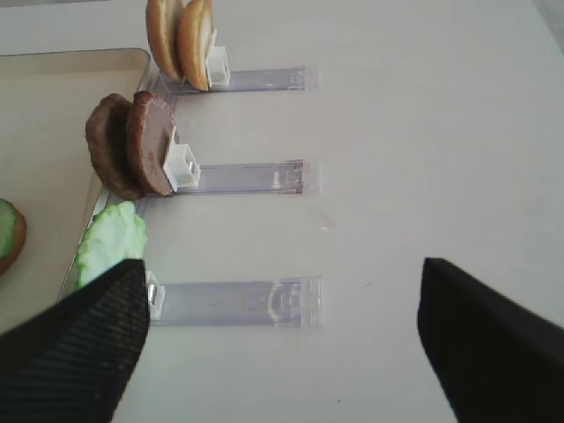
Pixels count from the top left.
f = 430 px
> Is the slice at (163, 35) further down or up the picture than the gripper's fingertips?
The slice at (163, 35) is further up in the picture.
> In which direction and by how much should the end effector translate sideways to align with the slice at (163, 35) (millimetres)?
It comes to 104mm to the left.
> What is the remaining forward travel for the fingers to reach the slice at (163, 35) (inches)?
Approximately 11.9in.
